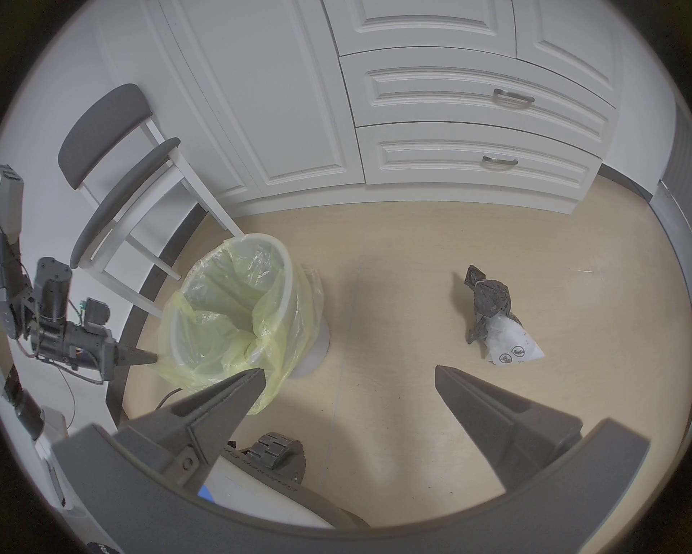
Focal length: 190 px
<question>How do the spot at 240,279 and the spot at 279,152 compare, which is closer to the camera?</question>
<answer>The spot at 240,279.</answer>
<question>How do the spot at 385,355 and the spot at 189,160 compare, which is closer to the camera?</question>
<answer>The spot at 385,355.</answer>
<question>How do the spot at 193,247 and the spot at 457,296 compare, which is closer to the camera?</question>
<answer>The spot at 457,296.</answer>
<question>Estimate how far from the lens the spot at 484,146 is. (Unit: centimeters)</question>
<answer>Roughly 35.9 cm.</answer>
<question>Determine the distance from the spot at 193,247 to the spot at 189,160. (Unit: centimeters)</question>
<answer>Roughly 44.4 cm.</answer>
